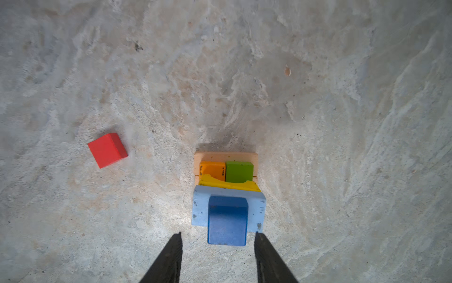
> Using a depth slice that isolates whichever of the red cube at (x=107, y=148) and the blue cube at (x=228, y=208) is nearer, would the slice contain the blue cube at (x=228, y=208)?
yes
> In a frame centered on the red cube at (x=107, y=148) with image x pointing right, is the x coordinate of the blue cube at (x=228, y=208) negative or positive?
positive
> Consider two statements: the blue cube at (x=228, y=208) is to the right of the red cube at (x=107, y=148), and the blue cube at (x=228, y=208) is to the left of the red cube at (x=107, y=148). Which statement holds, the first claim or the second claim?
the first claim
